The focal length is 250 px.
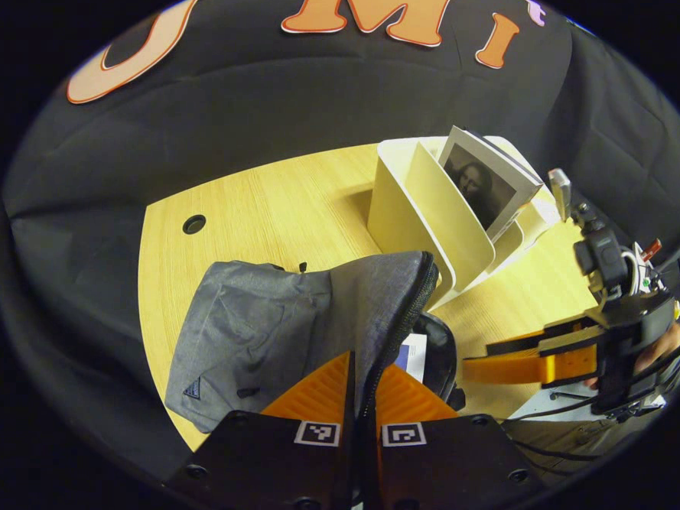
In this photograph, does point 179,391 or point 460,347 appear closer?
point 179,391

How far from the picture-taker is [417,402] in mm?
84

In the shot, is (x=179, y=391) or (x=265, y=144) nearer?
(x=179, y=391)

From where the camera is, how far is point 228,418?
0.062 meters

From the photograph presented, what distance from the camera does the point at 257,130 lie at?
45.8 cm

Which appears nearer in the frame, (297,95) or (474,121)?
(297,95)

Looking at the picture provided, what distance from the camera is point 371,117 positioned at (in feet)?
1.813

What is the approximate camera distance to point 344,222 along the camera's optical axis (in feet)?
1.543

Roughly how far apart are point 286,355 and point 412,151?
39.6 cm

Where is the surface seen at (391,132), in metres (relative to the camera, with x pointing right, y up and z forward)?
(0.145, 0.413, 0.630)

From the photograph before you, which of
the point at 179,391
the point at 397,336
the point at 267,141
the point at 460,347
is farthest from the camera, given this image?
the point at 267,141

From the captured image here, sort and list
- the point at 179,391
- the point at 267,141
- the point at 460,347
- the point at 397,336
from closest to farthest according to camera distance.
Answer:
the point at 397,336, the point at 179,391, the point at 460,347, the point at 267,141

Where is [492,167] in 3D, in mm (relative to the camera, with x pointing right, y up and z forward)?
(204, 138, 265)

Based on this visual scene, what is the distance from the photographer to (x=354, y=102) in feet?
1.612

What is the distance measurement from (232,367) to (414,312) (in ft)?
0.883

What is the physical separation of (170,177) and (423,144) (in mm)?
540

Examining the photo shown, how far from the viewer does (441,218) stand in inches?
14.22

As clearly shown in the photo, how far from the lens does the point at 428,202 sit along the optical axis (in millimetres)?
377

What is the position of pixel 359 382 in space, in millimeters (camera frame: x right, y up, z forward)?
(9, -70, 103)

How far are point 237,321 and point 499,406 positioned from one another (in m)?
0.453

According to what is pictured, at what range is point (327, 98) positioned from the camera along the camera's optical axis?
1.489 ft

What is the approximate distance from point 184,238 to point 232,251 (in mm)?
126

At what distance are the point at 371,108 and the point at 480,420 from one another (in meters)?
0.685
